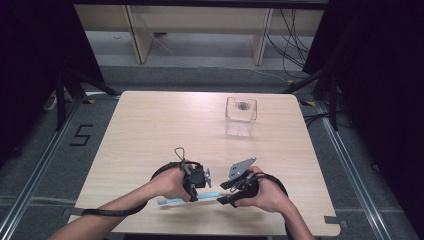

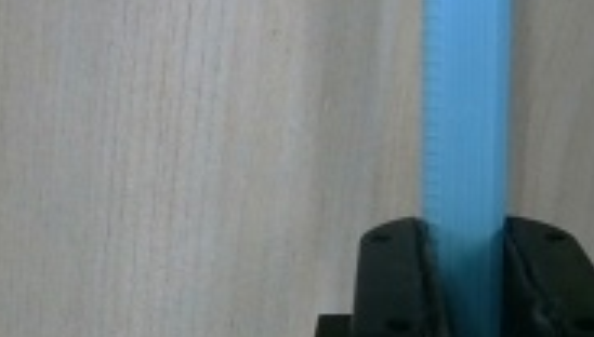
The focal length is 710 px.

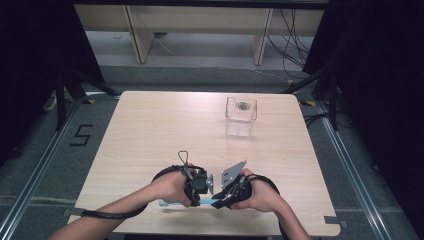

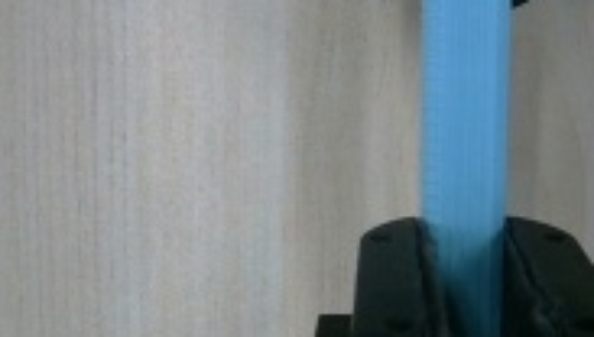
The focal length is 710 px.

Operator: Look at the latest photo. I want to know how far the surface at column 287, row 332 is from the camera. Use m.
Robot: Around 0.145m
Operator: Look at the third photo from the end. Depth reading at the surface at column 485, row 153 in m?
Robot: Around 0.084m
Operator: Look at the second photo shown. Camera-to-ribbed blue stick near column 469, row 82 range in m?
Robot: Around 0.083m
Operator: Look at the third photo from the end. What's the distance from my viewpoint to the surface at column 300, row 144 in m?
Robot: Around 0.135m
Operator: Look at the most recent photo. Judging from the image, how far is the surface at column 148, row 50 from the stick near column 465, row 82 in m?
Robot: Around 0.079m
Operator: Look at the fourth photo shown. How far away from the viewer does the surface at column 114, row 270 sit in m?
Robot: Around 0.149m
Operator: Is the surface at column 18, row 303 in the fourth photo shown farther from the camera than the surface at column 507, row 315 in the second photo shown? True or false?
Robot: True
